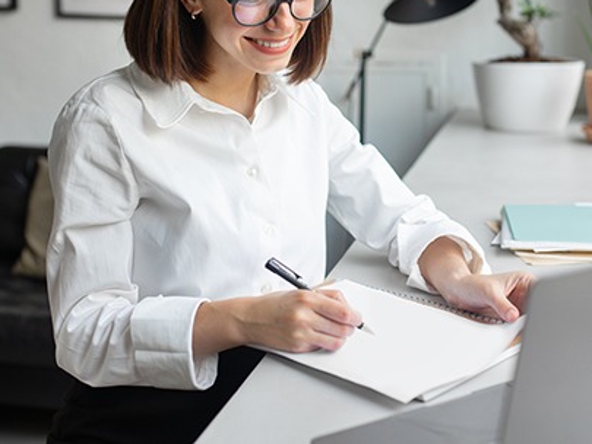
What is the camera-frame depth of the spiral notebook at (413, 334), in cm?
115.2
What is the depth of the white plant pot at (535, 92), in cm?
290.2
